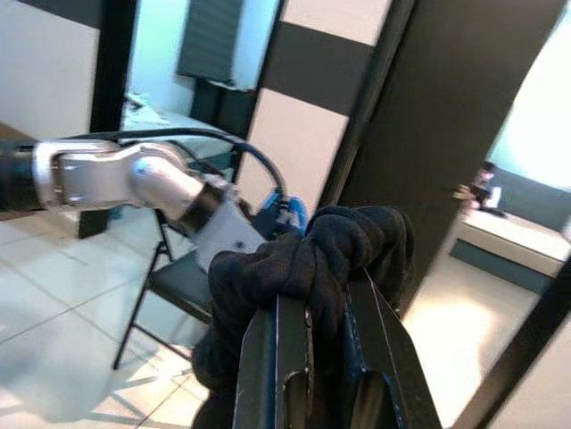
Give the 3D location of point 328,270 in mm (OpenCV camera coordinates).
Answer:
(10, 15, 85)

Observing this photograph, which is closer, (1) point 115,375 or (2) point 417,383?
(2) point 417,383

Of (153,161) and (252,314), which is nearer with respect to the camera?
(252,314)

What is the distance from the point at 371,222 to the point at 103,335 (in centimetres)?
128.8

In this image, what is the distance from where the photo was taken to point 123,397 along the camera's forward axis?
1.008 metres

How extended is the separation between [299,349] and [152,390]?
3.828ft

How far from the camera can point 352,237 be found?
0.290 feet

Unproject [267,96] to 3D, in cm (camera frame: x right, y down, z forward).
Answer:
(-5.9, -35.2, 114.4)

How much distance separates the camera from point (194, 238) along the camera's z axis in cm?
31.8

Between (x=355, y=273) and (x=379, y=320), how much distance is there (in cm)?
1.8

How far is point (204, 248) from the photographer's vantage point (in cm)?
31.2

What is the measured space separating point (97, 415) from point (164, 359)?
0.227 metres

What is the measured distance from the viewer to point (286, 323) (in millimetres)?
71

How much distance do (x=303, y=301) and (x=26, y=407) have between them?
3.918 ft

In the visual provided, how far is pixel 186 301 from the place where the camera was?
1.013 m

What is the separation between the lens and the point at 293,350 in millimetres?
66

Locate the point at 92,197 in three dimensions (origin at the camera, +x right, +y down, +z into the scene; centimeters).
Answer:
(-17.6, -1.0, 32.7)

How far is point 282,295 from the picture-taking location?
78 millimetres

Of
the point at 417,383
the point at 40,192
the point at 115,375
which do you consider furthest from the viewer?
the point at 115,375

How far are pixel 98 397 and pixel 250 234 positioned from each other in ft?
3.219

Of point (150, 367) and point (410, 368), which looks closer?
point (410, 368)

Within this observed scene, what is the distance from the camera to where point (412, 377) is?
0.065m

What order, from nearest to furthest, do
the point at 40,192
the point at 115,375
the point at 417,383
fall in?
the point at 417,383, the point at 40,192, the point at 115,375
